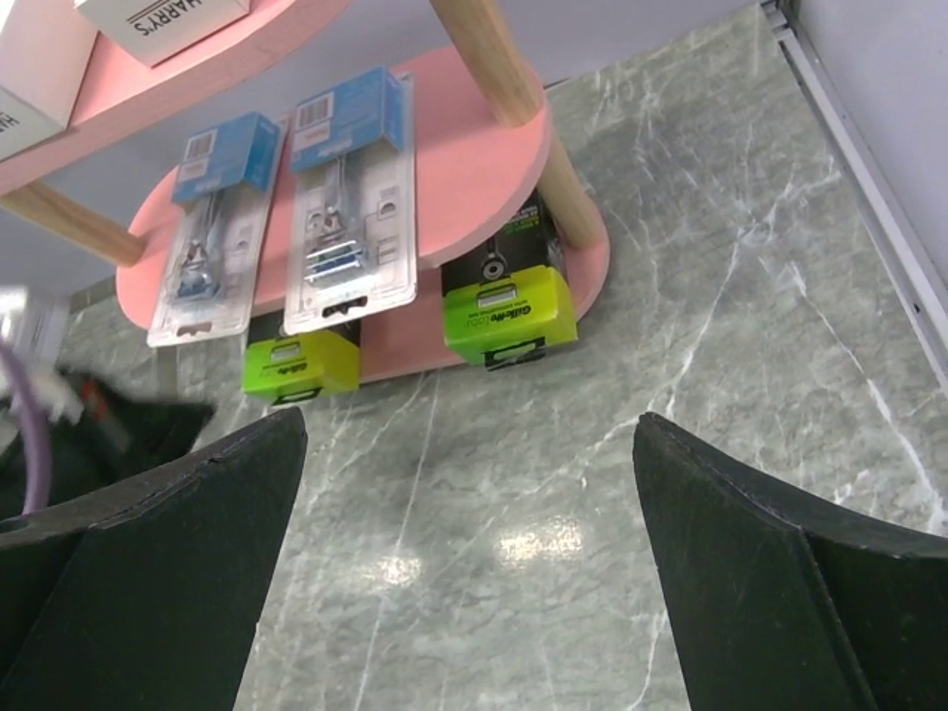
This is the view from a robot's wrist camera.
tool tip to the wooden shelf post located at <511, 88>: 26.7 centimetres.
